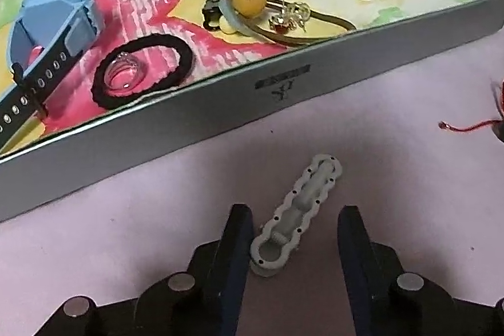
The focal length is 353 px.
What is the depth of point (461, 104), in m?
0.171
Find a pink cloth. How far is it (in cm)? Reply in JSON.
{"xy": [414, 83], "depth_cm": 17.6}
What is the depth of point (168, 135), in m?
0.127
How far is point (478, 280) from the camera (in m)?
0.116
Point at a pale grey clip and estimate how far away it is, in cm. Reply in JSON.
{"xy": [298, 216], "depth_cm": 12.5}
